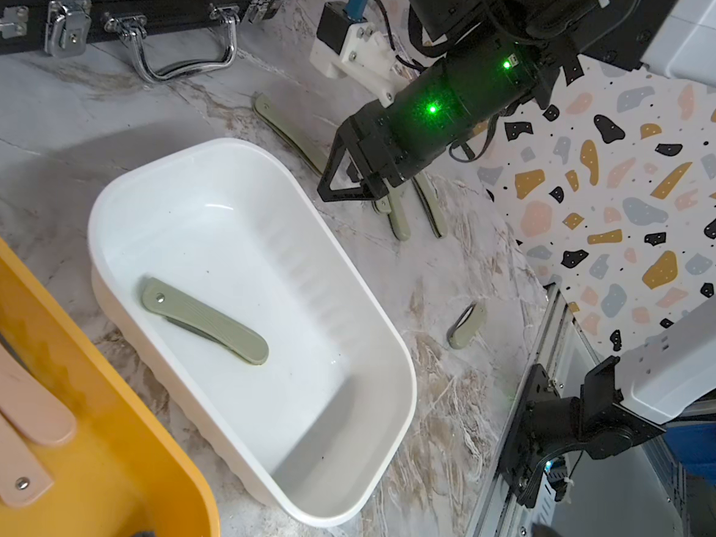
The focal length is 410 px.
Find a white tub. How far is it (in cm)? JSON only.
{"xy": [210, 220], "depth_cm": 32.8}
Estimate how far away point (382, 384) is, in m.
0.356
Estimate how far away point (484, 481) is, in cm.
46.9
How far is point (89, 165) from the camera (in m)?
0.287
